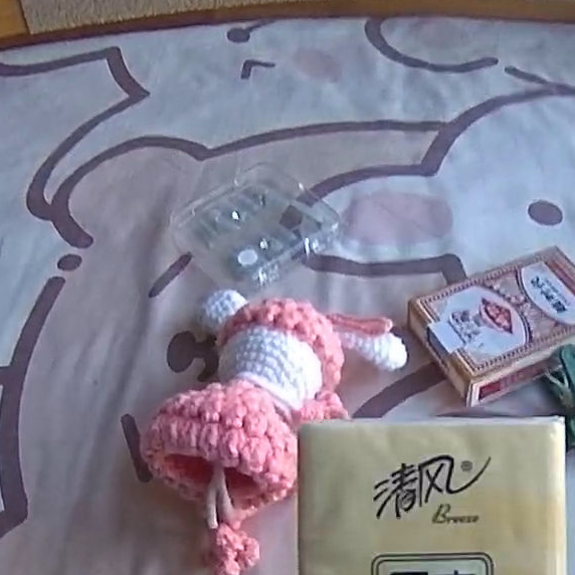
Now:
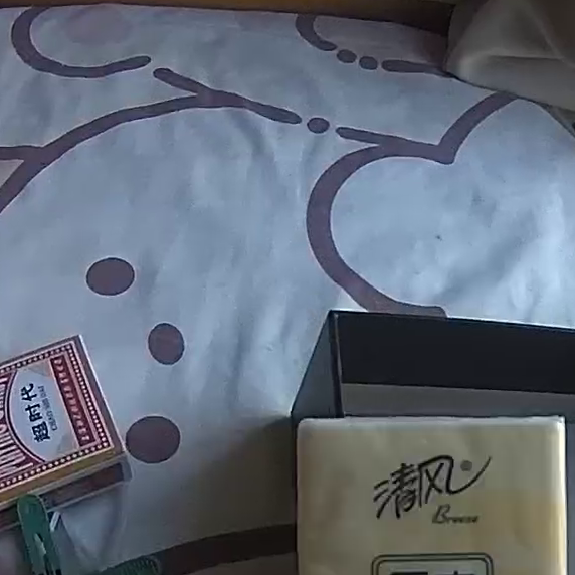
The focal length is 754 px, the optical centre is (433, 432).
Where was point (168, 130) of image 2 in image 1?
[539, 112]
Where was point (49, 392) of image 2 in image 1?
[553, 282]
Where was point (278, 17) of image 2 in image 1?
[573, 27]
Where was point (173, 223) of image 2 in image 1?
out of view
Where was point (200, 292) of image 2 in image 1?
out of view
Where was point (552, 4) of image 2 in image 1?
out of view
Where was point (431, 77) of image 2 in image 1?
out of view
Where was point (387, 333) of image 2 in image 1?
out of view
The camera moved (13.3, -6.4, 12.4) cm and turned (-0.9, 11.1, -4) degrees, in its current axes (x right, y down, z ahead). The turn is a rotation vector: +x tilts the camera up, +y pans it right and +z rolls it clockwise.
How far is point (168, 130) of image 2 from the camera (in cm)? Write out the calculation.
Match in image 1: (539, 112)
Lens distortion: too large to triangulate
Depth by eye ≈ 35.1 cm
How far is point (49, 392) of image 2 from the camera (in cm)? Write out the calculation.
Match in image 1: (553, 282)
Lens distortion: too large to triangulate
Depth by eye ≈ 24.7 cm
